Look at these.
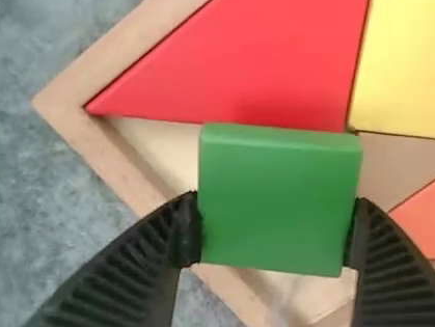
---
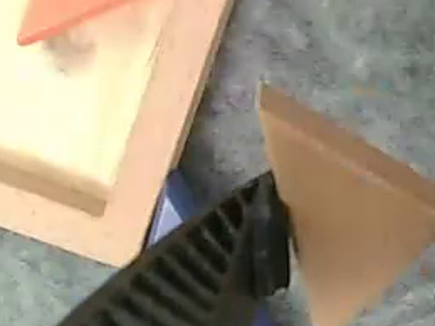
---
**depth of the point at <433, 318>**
172mm

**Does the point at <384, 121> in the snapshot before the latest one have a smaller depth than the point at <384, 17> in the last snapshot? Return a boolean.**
true

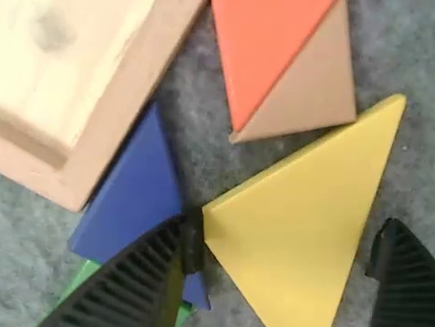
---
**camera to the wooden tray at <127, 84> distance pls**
107mm

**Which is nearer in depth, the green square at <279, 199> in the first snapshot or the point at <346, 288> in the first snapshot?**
the green square at <279, 199> in the first snapshot

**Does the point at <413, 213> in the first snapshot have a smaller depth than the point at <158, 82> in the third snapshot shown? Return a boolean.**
false

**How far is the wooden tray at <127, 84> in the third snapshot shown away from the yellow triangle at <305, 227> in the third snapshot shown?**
65mm

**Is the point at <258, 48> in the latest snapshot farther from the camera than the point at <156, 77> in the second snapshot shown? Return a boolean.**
false

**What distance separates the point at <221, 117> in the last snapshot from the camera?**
119mm

